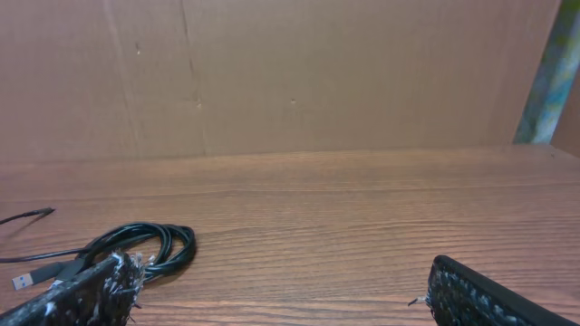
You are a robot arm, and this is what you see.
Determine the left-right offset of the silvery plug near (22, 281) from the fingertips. Left 0.304 m
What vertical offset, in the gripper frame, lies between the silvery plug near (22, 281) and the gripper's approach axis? Down 0.192 m
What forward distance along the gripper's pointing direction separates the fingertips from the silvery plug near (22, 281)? 0.172 m
